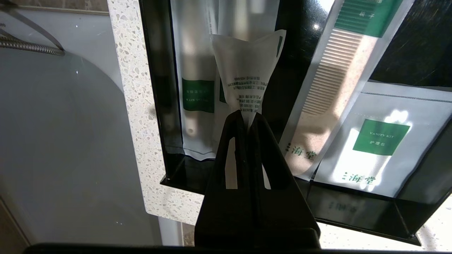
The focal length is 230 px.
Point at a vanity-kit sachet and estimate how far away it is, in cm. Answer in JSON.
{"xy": [374, 141], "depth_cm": 17.0}
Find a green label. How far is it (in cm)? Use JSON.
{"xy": [192, 88], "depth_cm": 18.3}
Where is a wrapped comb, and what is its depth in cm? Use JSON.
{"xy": [328, 91], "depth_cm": 16.2}
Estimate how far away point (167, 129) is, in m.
0.191
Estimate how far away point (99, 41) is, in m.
0.460
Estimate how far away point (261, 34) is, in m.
0.150
